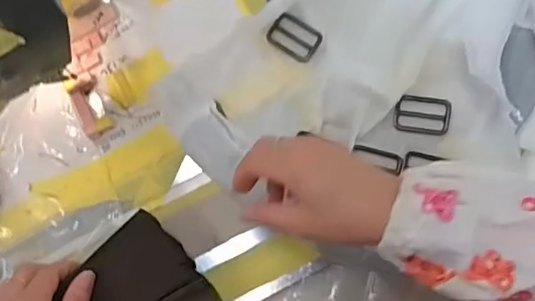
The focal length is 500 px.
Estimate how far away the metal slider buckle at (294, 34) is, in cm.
43.3
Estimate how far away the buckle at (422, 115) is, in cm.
41.4
